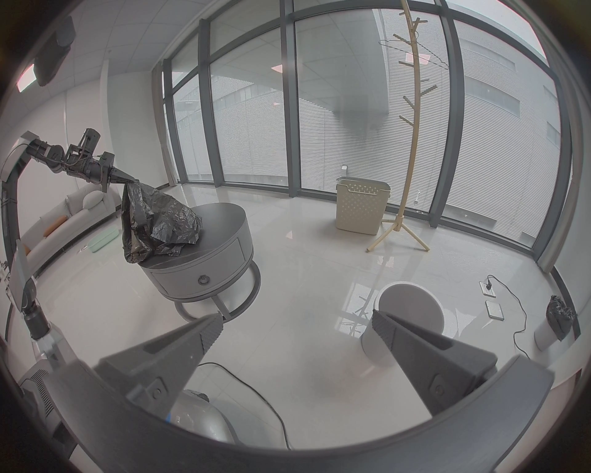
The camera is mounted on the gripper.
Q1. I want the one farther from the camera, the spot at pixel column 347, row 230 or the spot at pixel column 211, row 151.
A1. the spot at pixel column 211, row 151

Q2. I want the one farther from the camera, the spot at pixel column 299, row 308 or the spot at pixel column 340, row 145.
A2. the spot at pixel column 340, row 145

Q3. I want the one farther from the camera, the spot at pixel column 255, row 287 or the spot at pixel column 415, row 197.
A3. the spot at pixel column 415, row 197

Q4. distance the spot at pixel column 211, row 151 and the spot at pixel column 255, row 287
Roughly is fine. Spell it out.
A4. two hundred thirty-eight centimetres

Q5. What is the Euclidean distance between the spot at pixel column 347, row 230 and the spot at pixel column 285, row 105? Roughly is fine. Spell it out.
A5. one hundred thirty-two centimetres

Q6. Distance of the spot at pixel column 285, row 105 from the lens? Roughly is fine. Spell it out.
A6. one hundred twenty-eight centimetres

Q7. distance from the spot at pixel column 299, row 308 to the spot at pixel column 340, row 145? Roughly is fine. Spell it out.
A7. one hundred forty-six centimetres

